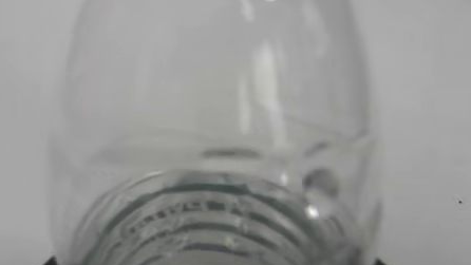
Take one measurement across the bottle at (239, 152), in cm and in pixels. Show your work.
True size ≈ 15.9 cm
Edges: (50, 152), (374, 152)
Size in pixels = 374 − 50 = 324 px
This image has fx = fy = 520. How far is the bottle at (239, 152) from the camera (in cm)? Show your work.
Depth = focal length × true size / size in pixels = 520 × 15.9 / 324 = 25.5 cm
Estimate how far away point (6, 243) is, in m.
0.21
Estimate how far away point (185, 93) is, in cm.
29.6
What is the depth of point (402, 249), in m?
0.21
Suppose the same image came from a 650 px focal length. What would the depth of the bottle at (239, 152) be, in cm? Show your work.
Depth = focal length × true size / size in pixels = 650 × 15.9 / 324 = 31.9 cm
